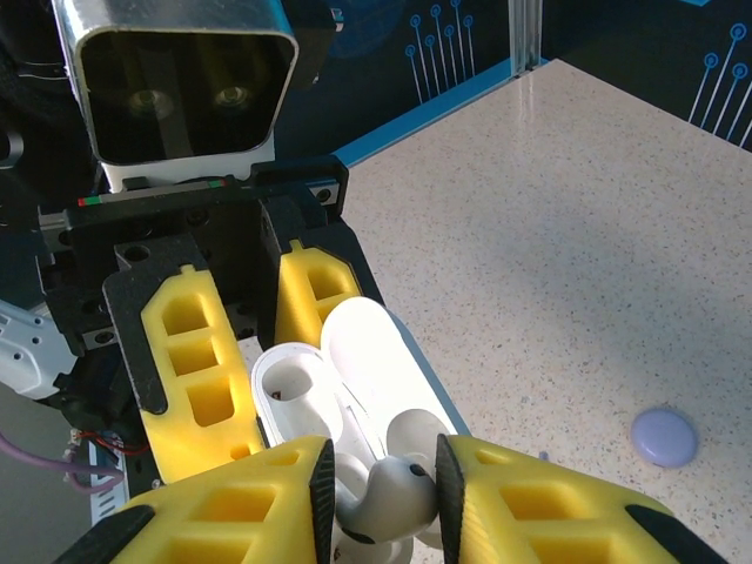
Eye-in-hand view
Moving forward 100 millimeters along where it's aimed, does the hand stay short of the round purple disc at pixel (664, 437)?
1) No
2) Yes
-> 2) Yes
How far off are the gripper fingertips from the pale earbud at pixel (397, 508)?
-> 12 millimeters
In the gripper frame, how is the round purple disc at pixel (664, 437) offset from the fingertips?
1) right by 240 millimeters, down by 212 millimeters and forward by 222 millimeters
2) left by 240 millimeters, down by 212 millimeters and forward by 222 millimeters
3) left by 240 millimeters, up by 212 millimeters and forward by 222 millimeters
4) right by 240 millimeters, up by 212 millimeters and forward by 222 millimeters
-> 1) right by 240 millimeters, down by 212 millimeters and forward by 222 millimeters
